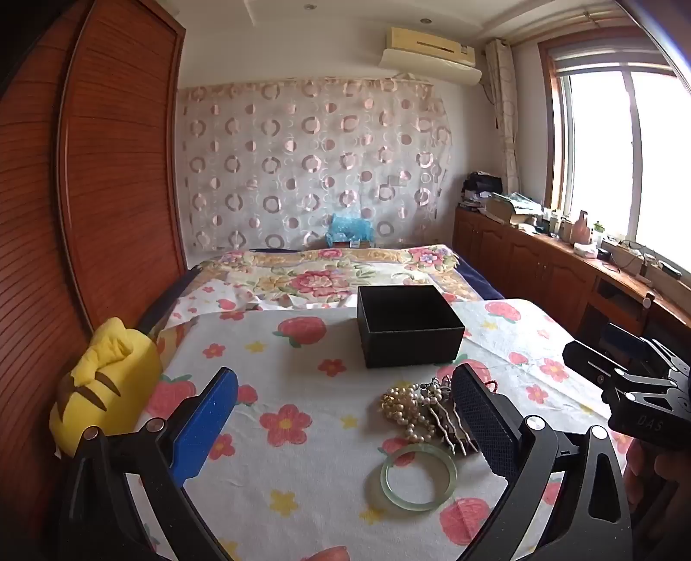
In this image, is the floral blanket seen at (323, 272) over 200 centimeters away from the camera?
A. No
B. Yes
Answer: A
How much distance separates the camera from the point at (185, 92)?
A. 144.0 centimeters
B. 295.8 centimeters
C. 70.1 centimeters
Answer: A
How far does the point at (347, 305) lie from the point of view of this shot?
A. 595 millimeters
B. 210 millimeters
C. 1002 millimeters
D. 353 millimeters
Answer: C
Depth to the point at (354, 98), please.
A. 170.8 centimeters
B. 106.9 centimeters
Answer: A
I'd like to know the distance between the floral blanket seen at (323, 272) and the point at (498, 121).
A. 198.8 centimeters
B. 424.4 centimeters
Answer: A
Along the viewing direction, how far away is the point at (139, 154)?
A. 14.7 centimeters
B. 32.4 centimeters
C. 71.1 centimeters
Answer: C
